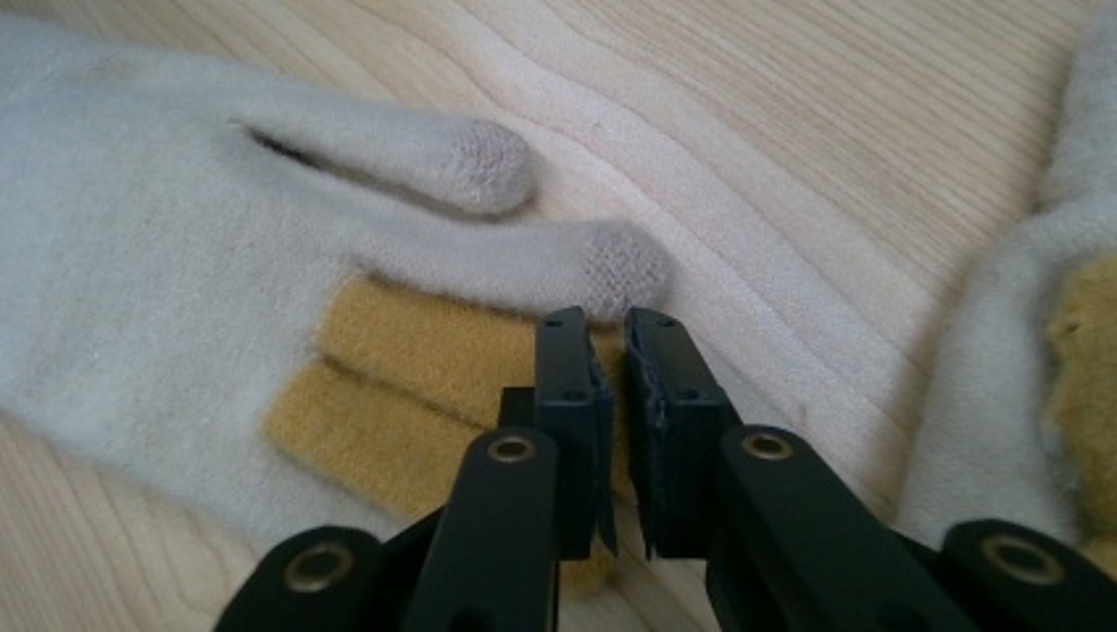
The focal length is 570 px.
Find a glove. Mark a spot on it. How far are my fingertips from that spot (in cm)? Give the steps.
Where the fingertips would meet: at (602, 349), depth: about 11.2 cm
Glove: at (219, 190), depth: about 11.3 cm
Forward = object depth - fingertip depth = 11.3 - 11.2 = 0.1 cm
Right of the fingertips: about -7.6 cm
Down from the fingertips: about -3.1 cm
Straight-line distance = sqrt(forward^2 + right^2 + down^2) = sqrt(0.1^2 + (-7.6)^2 + (-3.1)^2) = 8.2 cm
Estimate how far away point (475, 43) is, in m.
0.142
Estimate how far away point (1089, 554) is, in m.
0.087
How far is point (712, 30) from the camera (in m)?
0.136
